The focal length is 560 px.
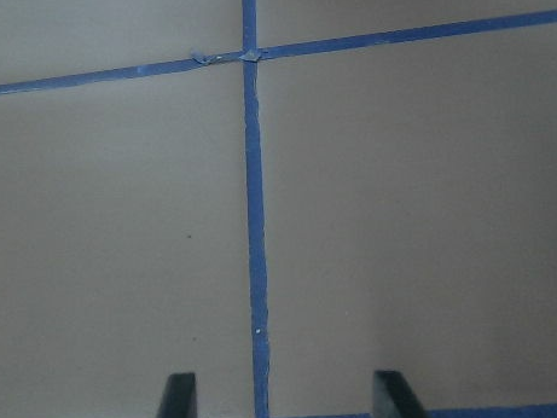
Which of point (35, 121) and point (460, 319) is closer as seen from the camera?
point (460, 319)

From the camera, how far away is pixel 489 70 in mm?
364

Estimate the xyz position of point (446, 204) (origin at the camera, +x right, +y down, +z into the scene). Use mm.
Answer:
(98, -3, 333)

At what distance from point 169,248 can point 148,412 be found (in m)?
0.09

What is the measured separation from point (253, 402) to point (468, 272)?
0.14 meters

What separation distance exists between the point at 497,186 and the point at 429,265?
6.3cm

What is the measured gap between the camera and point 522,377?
0.29m

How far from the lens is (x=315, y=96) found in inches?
14.58

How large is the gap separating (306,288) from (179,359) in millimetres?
82

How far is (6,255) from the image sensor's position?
0.35 m

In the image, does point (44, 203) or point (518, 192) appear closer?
point (518, 192)

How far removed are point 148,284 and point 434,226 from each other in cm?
17.2

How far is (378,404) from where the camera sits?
15.2 cm

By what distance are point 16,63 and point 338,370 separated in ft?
1.05

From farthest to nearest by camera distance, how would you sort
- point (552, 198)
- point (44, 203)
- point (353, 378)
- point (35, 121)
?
1. point (35, 121)
2. point (44, 203)
3. point (552, 198)
4. point (353, 378)

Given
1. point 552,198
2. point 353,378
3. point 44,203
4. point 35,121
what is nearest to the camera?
point 353,378

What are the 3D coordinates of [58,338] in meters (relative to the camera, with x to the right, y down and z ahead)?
(-0.130, 0.077, 0.325)

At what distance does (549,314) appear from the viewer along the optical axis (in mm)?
304

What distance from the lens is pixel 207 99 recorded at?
14.89 inches

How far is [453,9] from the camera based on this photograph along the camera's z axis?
15.16 inches

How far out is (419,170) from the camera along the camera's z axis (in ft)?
1.12

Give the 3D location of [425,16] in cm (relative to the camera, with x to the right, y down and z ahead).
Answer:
(10.0, -13.2, 38.5)
